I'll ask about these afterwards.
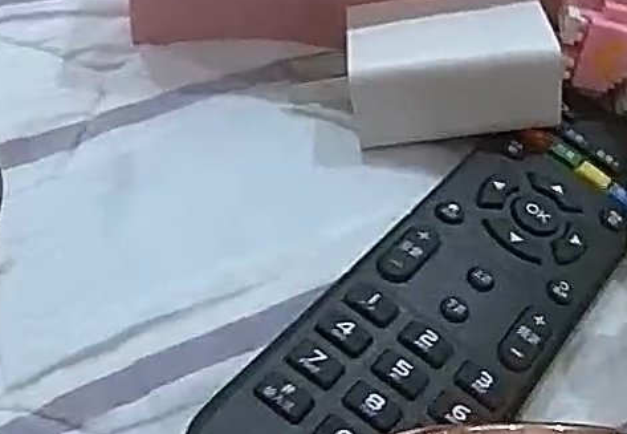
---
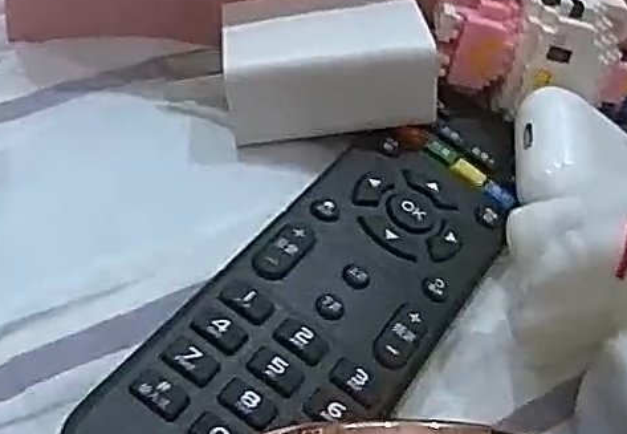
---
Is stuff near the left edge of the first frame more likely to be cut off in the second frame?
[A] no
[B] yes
[B]
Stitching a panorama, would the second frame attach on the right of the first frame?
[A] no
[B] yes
[B]
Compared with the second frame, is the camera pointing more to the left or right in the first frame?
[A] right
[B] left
[B]
